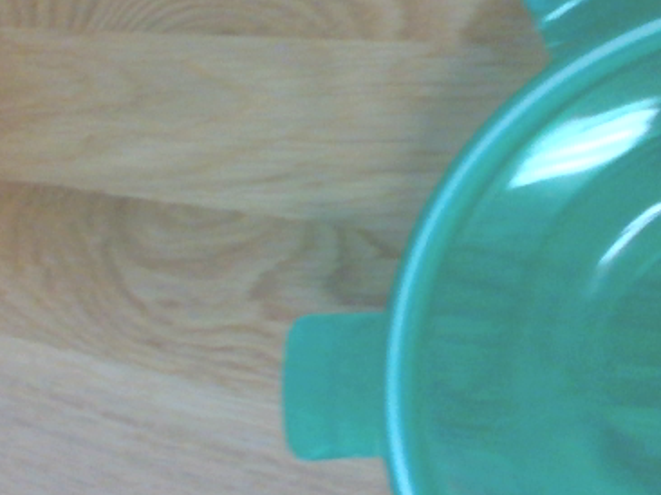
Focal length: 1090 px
1. Can you tell how far the surface at 577,439 is from the camera in cm? Reply in plain English.
It's roughly 26.5 cm from the lens.
2. Can you tell how far the surface at 100,163 is from the camera in cm? Reply in plain English.
It's roughly 34.1 cm from the lens.
3. Can you tell how far the surface at 345,485 is from the camera in cm? Reply in plain English.
It's roughly 29.4 cm from the lens.
4. Can you tell how far the surface at 172,62 is from the camera in cm? Reply in plain English.
It's roughly 32.9 cm from the lens.
5. Can you tell how far the surface at 517,345 is from the camera in cm? Reply in plain English.
It's roughly 27.0 cm from the lens.
6. Can you tell how far the surface at 148,65 is from the camera in cm? Reply in plain English.
It's roughly 33.3 cm from the lens.
7. How far from the camera would you say the surface at 335,358 is in cm? Reply in plain English.
I'd estimate 26.3 cm.
8. The surface at 517,345 is how far from the surface at 335,358 in cm? Reply in plain English.
Around 4.5 cm, point to point.
